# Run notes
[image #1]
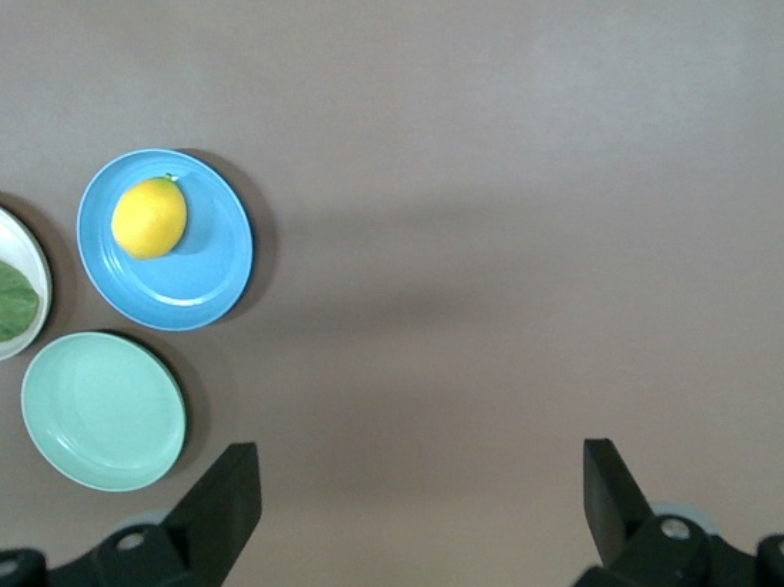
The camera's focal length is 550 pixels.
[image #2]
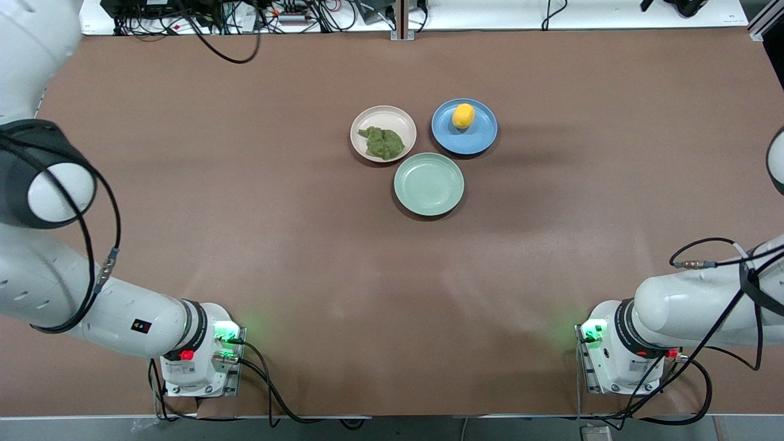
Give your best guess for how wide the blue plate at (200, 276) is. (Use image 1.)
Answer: 195 mm
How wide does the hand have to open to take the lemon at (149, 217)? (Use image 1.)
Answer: 75 mm
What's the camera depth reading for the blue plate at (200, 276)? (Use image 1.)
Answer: 597 mm
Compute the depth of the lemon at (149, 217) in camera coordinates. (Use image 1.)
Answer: 543 mm
